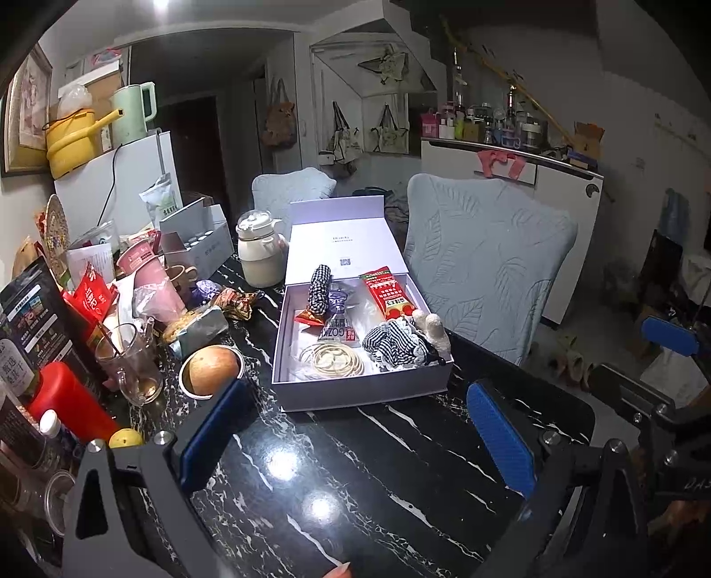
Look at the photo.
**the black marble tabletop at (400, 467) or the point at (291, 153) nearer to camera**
Pretty sure it's the black marble tabletop at (400, 467).

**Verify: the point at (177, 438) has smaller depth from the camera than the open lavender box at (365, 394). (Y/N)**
Y

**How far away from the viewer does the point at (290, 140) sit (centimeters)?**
190.2 centimeters, roughly.

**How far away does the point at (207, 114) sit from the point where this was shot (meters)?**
2.638 meters, roughly.

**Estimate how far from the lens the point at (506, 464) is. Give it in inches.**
It's about 2.6 inches away.

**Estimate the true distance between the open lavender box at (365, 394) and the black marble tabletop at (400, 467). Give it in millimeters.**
I get 101 millimeters.

